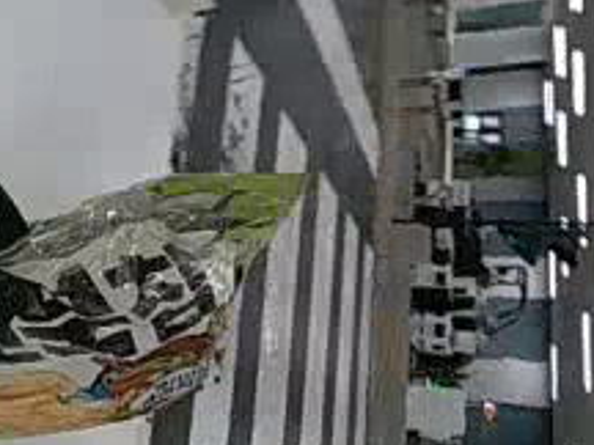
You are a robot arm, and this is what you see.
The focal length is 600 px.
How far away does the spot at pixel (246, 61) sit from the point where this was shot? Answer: The depth is 297.6 cm.
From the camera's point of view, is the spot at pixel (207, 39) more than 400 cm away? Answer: no
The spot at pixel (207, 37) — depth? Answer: Around 254.8 cm.
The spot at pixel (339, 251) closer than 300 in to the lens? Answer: yes
